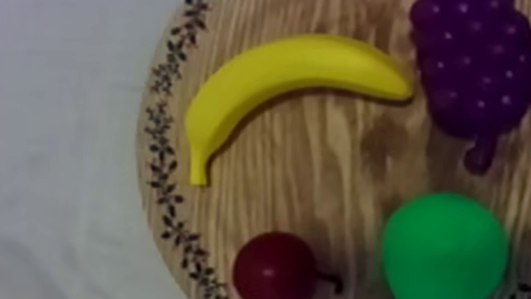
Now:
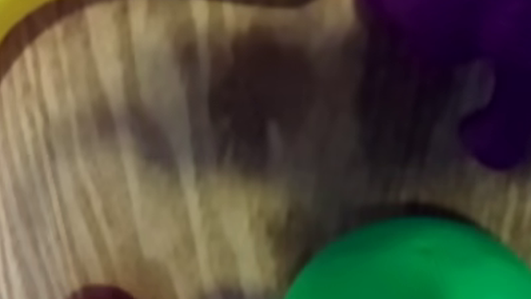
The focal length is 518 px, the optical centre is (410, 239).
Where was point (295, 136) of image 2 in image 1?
[398, 162]
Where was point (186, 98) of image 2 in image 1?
[349, 142]
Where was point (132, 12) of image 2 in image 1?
[327, 102]
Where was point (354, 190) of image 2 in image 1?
[422, 187]
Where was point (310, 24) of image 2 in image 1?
[407, 114]
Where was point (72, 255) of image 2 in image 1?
[273, 215]
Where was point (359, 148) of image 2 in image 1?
[425, 169]
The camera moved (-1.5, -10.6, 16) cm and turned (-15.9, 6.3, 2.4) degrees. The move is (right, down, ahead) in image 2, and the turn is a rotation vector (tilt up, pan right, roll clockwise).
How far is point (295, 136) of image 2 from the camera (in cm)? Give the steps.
Same point in image 1: (398, 162)
Lens distortion: small
Corrected for the turn = (398, 162) rotated by (15.9, -6.3, -2.4) degrees = (330, 5)
Shift in y = 5 - 136 = -131 px
Pixels from centre = 5 - 239 = -234 px
Depth = (focal length * move down - pixels from centre * move ahead) / shift = (518 * (-10.6) - (-234) * 16) / (-131) = (-5490.8 - (-3744)) / (-131) = -1746.8 / (-131) = 13.3 cm
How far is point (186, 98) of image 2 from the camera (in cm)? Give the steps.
Same point in image 1: (349, 142)
Lens distortion: too large to triangulate
Depth by eye ≈ 13.1 cm
